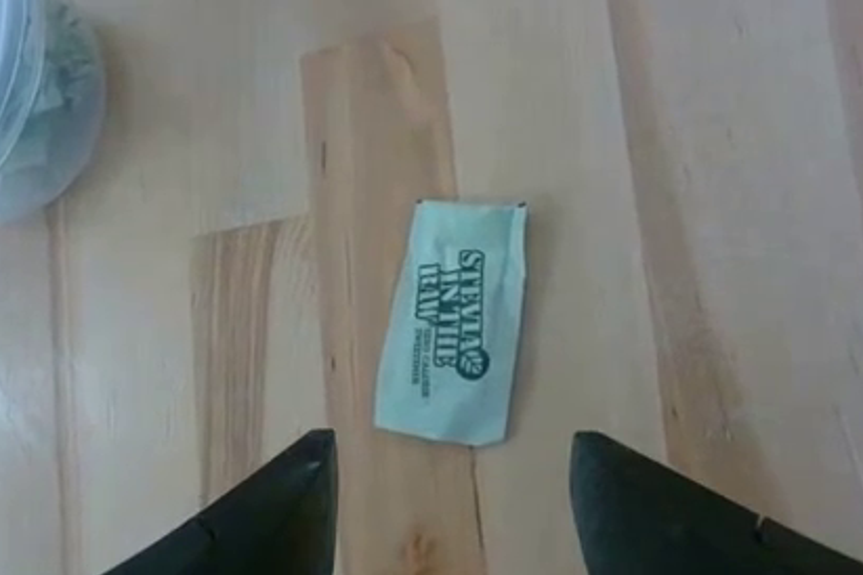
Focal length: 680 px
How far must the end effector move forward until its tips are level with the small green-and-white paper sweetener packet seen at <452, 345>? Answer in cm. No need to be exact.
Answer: 7cm.
